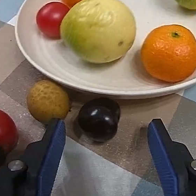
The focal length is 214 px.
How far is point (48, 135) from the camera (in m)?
0.094
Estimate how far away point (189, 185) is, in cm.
6.6
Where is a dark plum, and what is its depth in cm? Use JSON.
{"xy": [99, 118], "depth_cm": 11.5}
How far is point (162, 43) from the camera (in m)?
0.131
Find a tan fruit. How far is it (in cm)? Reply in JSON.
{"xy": [48, 100], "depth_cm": 12.4}
